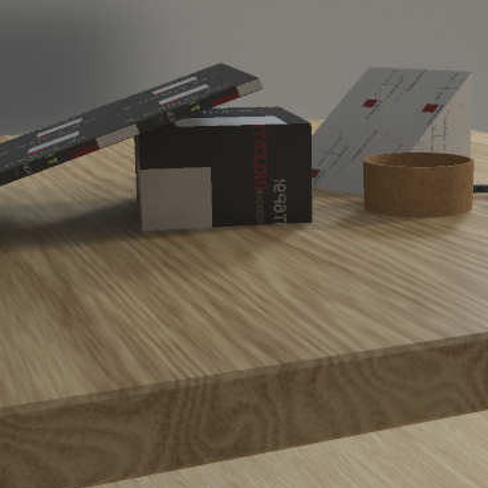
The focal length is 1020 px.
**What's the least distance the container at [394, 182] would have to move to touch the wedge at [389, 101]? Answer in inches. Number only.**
0.4

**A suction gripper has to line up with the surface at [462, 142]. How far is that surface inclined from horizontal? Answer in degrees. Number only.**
90

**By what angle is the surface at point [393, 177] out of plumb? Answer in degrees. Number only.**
0

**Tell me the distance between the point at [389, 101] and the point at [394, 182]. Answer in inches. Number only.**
5.9

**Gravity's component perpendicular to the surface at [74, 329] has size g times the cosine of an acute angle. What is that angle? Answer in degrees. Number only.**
0

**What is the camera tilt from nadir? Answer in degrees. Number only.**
77

